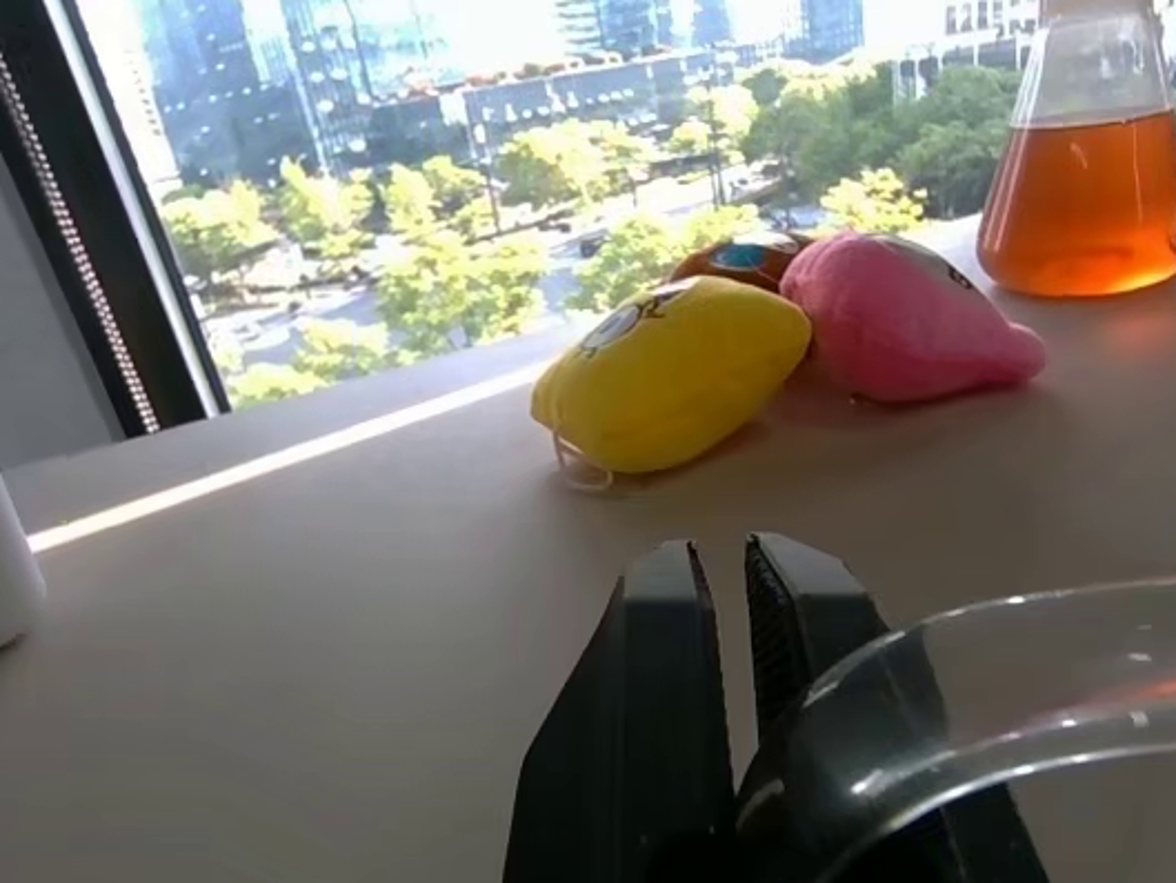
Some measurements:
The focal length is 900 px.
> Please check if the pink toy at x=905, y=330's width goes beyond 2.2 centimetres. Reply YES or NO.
YES
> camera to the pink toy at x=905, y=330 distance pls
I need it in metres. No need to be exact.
0.30 metres
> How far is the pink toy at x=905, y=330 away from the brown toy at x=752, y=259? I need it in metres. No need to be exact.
0.08 metres
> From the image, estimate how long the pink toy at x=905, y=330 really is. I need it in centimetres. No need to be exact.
8 centimetres
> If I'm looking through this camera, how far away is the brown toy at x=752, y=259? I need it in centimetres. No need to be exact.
35 centimetres
